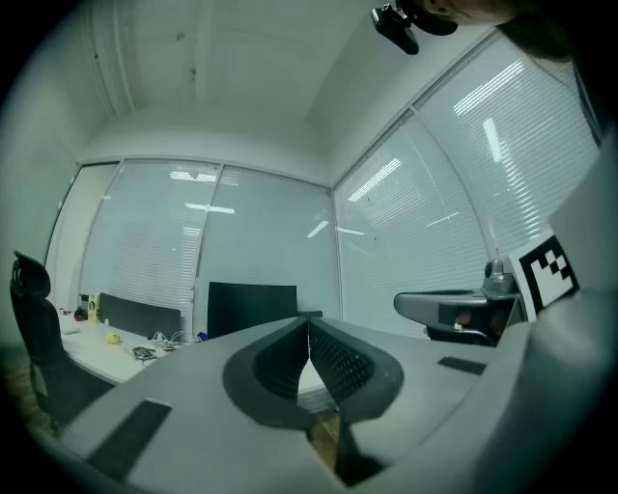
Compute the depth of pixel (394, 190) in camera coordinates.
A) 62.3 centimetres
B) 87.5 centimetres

B)

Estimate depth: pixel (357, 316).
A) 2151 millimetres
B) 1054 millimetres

B)

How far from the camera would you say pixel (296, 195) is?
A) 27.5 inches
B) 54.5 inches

B)

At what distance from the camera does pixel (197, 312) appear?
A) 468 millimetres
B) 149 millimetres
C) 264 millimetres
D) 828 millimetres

D)

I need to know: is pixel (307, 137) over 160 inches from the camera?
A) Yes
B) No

B)

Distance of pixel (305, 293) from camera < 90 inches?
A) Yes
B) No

A)

